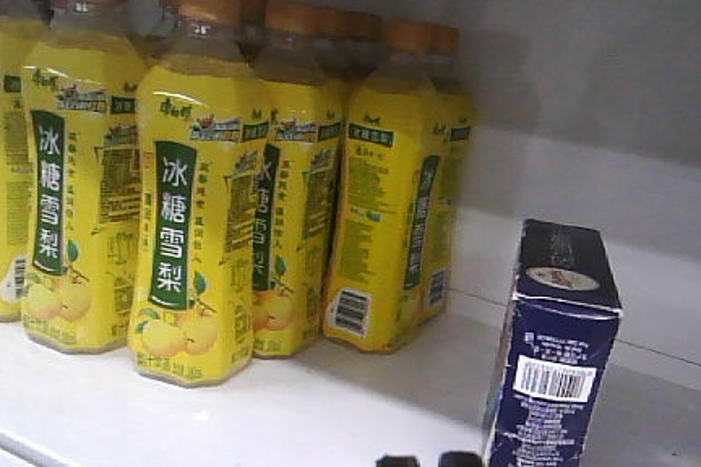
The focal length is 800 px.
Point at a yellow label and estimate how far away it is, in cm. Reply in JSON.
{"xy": [77, 86], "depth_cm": 42.2}
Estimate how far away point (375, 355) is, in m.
0.54
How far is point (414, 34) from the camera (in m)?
0.50
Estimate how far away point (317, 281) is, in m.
0.52
